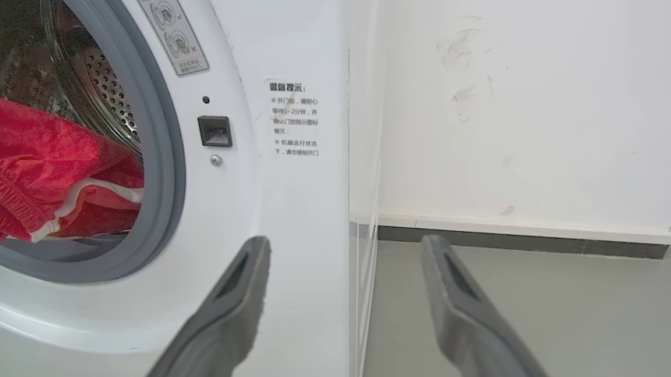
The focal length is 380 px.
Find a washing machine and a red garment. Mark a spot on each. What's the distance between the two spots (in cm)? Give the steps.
Washing machine: pixel (204, 51), depth ≈ 24.9 cm
Red garment: pixel (17, 176), depth ≈ 28.1 cm
Offset across the image ≈ 17.2 cm
Depth offset = 28.1 − 24.9 = 3.2 cm
Total distance = √(offset across the image² + depth offset²) = √(17.2² + 3.2²) = 17.5 cm
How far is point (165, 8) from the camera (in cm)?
23.8
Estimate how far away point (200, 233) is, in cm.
33.3
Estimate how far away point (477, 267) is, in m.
0.894
